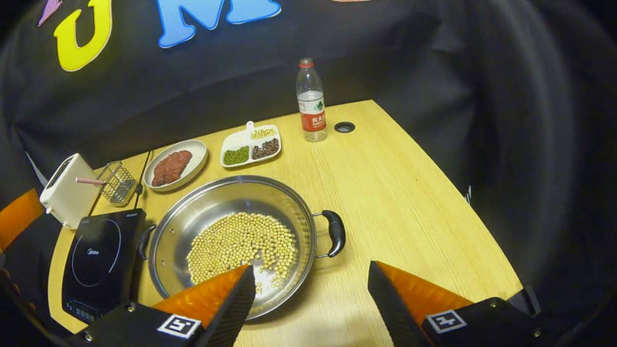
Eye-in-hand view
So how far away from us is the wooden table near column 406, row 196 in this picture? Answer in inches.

15.3 inches.

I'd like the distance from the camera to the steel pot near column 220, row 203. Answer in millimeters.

394 millimeters.

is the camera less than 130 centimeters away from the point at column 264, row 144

Yes.

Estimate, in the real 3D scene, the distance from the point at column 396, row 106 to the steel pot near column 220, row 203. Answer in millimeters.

627 millimeters.

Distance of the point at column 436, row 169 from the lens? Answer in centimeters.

42.5 centimeters.

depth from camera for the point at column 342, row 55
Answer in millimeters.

568 millimeters.

